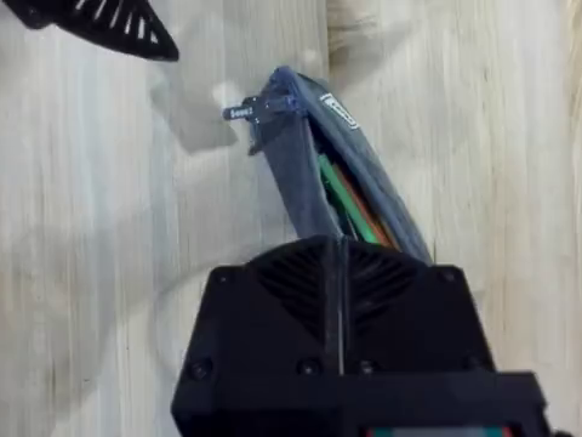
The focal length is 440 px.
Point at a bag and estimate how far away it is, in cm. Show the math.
Location: (331, 177)
Edges: (287, 208), (374, 153)
Size in pixels = √((374 - 287)² + (208 - 153)²) = 103 px
Real size ≈ 8.4 cm
Distance from the camera = focal length × real size / size in pixels = 440 × 8.4 / 103 = 35.9 cm
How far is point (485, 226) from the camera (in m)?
0.410
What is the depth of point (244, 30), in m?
0.394
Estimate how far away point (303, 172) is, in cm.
32.8
